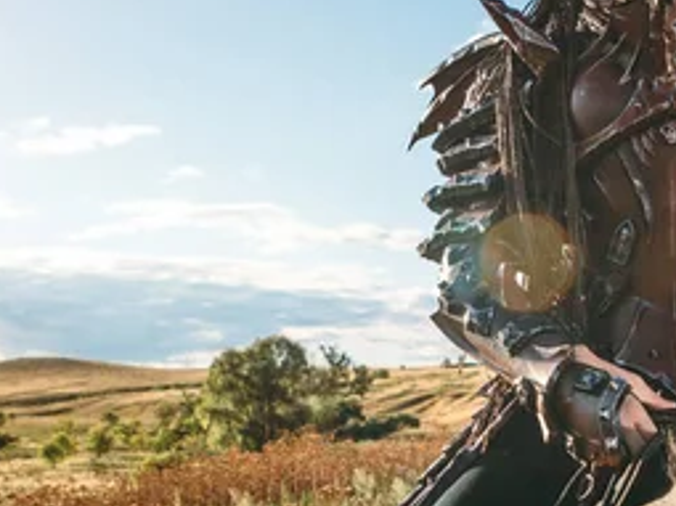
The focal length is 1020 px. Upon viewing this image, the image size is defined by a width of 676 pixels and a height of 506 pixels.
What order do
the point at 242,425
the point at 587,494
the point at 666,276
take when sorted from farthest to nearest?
the point at 242,425
the point at 666,276
the point at 587,494

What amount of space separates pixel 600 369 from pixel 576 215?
2.01 ft

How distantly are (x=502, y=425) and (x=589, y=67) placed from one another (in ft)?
3.25

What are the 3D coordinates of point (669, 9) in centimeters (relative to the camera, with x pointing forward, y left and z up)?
(260, -86, 63)

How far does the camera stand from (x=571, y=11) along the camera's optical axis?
3003 millimetres

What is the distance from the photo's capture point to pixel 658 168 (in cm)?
261

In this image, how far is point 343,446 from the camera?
999 inches

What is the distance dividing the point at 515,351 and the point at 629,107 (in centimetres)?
77

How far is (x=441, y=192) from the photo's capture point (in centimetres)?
282

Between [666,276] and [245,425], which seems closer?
[666,276]

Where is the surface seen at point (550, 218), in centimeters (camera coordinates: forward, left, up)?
(261, -55, 9)

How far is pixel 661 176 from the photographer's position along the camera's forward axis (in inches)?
103

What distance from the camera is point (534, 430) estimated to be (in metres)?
2.60

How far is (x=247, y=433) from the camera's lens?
125ft

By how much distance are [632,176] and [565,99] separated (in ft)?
0.94

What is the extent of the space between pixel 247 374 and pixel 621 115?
36.7 metres

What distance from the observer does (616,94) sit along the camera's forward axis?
2662mm

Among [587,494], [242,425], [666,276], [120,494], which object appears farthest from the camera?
[242,425]

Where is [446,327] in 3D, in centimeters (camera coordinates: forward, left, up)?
(259, -28, -19)

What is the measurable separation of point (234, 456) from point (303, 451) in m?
1.53

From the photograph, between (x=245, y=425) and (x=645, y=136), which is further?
(x=245, y=425)

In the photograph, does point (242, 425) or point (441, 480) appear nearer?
point (441, 480)

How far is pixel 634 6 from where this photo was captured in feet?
8.72
